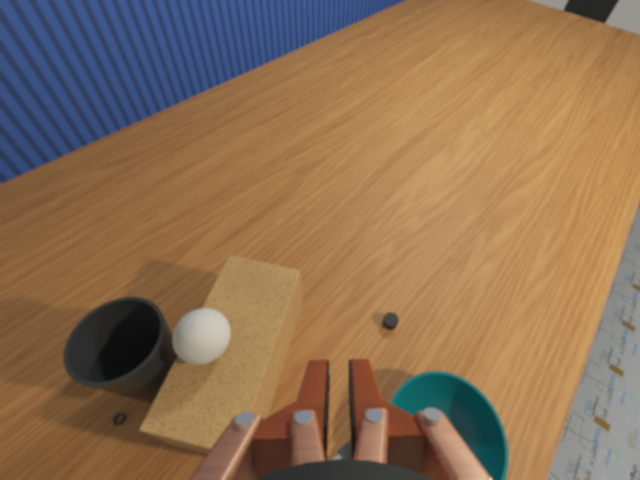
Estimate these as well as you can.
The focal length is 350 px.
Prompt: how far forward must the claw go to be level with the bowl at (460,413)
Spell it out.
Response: nineteen centimetres

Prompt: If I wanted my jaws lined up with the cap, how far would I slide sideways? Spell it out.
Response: six centimetres to the right

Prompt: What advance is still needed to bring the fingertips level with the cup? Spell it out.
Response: twenty centimetres

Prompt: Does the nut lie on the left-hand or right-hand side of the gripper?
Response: left

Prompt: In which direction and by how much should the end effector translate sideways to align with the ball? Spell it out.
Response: ten centimetres to the left

